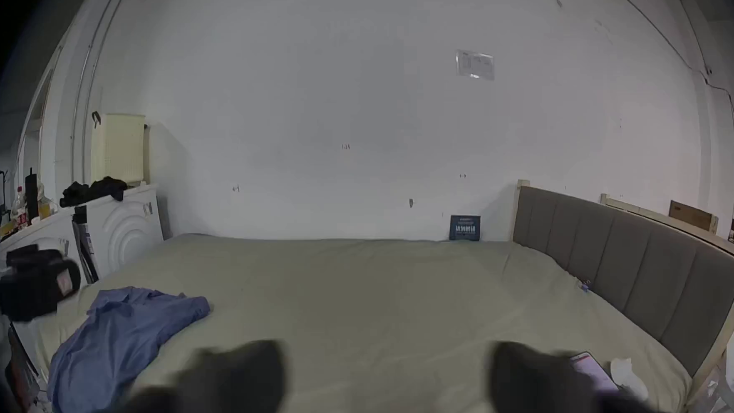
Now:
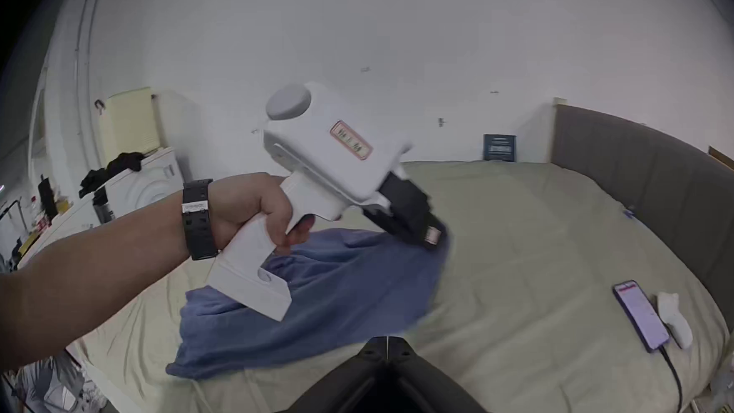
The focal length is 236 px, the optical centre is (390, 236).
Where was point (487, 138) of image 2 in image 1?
[453, 218]
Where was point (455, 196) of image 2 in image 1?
[419, 278]
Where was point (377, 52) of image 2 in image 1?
[359, 130]
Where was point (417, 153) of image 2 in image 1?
[387, 229]
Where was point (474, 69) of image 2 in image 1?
[446, 153]
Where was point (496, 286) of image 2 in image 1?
[453, 367]
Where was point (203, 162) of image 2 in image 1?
[181, 207]
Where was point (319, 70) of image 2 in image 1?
[303, 141]
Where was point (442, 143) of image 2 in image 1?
[410, 222]
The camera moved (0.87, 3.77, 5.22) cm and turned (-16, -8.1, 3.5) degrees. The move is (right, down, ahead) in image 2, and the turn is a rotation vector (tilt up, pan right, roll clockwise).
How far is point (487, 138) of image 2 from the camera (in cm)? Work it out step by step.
In image 1: (453, 218)
Lens distortion: too large to triangulate
Depth: about 106.1 cm
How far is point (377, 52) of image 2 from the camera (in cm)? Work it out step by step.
In image 1: (359, 130)
Lens distortion: too large to triangulate
Depth: about 87.2 cm
